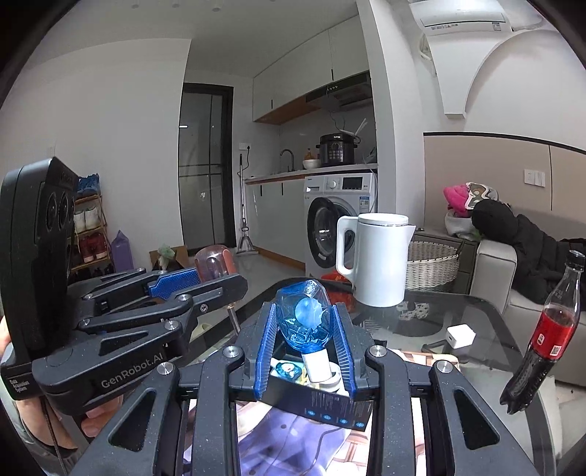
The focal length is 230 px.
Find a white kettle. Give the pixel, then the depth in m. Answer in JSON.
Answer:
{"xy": [377, 260], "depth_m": 0.525}

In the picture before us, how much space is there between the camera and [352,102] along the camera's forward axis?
1.754 meters

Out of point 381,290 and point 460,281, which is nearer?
point 381,290

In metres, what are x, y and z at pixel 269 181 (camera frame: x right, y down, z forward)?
(-0.353, -0.750, 2.234)

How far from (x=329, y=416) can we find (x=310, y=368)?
0.182 m

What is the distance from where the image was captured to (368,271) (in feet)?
1.788

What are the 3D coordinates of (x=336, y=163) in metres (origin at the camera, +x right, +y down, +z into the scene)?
(0.247, -0.665, 1.560)

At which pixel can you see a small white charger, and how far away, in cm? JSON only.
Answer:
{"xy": [459, 334], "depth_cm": 35.1}

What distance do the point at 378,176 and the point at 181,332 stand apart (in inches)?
53.41

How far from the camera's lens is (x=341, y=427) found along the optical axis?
0.737ft

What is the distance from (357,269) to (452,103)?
5.163ft

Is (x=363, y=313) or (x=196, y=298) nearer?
(x=196, y=298)

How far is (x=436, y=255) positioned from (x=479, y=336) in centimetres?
89.0

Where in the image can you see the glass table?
[487, 319]

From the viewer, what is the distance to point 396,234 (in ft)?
1.637

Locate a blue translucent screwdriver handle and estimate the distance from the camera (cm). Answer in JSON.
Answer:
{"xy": [304, 316], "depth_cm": 11.2}

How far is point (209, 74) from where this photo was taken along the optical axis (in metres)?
1.926

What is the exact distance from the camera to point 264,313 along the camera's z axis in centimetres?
10.7

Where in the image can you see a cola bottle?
(549,330)

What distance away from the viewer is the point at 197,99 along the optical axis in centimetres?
199.7

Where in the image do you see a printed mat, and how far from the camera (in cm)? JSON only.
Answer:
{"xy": [293, 439], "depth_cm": 21.0}

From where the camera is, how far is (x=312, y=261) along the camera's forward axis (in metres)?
1.718

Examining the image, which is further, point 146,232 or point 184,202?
point 184,202
